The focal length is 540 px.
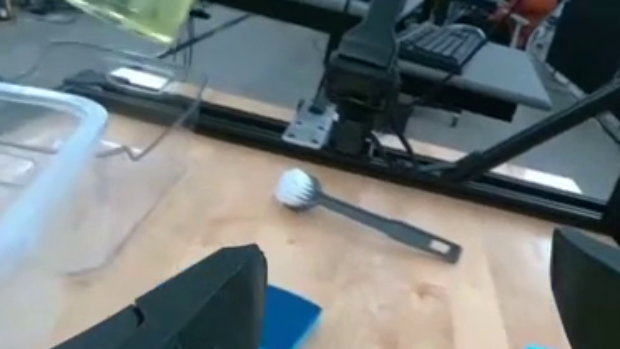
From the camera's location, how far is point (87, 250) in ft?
1.439

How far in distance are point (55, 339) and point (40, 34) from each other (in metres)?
4.170

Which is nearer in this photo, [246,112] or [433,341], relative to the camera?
[433,341]

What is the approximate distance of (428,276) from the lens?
1.655 ft

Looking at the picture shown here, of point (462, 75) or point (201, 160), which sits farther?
point (462, 75)

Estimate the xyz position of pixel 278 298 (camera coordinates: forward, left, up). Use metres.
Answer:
(0.417, 0.023, -0.094)

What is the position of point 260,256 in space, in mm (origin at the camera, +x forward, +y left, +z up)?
(102, 9, -15)

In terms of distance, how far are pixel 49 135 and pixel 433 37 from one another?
960 mm

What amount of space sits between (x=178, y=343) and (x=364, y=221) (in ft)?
1.618

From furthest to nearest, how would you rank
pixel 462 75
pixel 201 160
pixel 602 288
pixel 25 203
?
pixel 462 75
pixel 201 160
pixel 25 203
pixel 602 288

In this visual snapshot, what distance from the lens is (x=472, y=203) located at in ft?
2.194

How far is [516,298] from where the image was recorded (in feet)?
1.640

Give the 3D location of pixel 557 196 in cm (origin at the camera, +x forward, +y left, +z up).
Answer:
(69.7, -33.3, -3.0)

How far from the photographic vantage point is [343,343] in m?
0.406

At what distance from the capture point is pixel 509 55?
1386mm

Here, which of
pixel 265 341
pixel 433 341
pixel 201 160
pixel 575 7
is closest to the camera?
pixel 265 341

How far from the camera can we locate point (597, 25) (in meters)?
4.489

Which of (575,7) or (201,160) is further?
(575,7)

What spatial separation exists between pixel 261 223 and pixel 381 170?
20.5 cm

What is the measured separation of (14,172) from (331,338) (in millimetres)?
248

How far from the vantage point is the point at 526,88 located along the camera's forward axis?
41.24 inches

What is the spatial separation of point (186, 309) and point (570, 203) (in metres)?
0.715

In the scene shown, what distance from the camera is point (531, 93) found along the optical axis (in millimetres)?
1027
